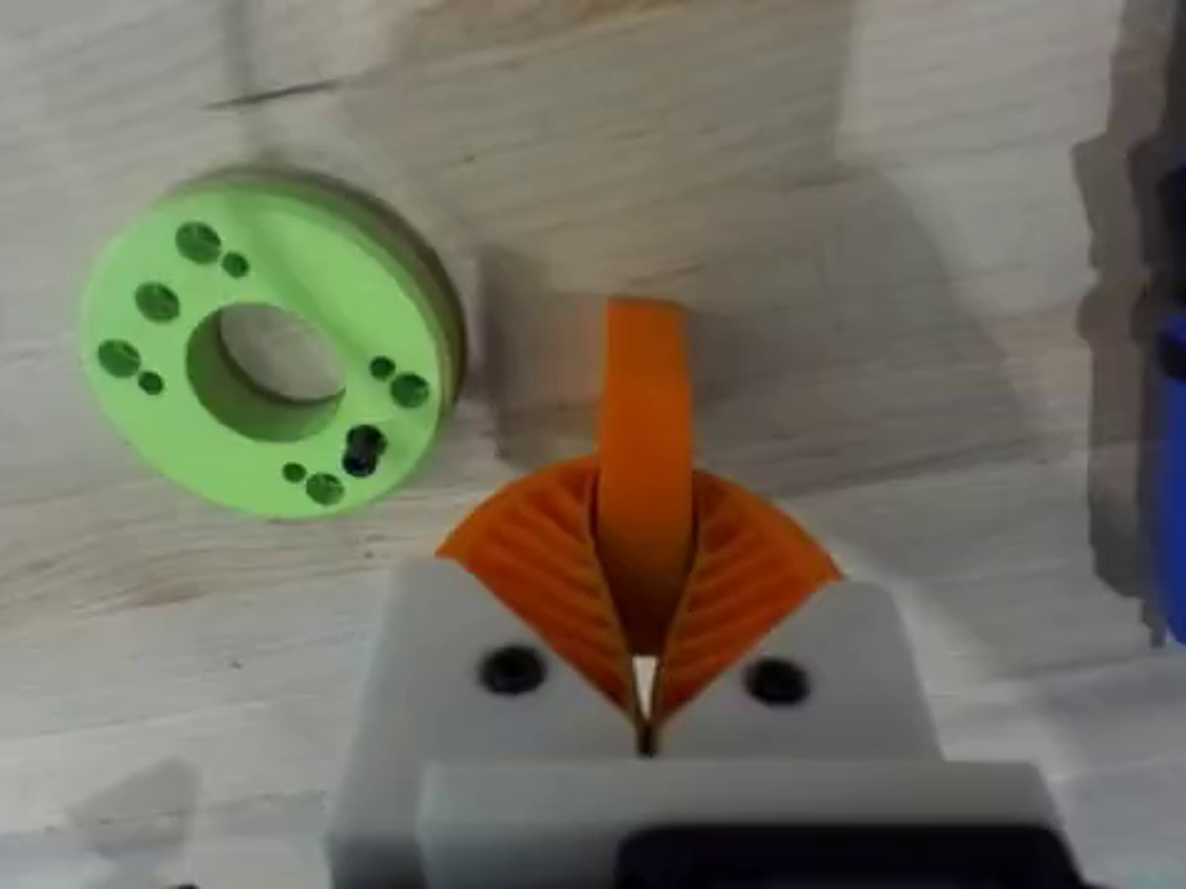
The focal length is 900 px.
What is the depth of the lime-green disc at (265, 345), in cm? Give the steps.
Real size ≈ 8.8 cm
Edge pixels: (82, 327), (460, 365)
Apparent size = sqrt((460 - 82)^2 + (365 - 327)^2) = 380 px
Distance = focal length * real size / apparent size = 900 * 8.8 / 380 = 20.8 cm
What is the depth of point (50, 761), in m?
0.315
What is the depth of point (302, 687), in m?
0.301
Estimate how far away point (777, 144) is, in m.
0.215
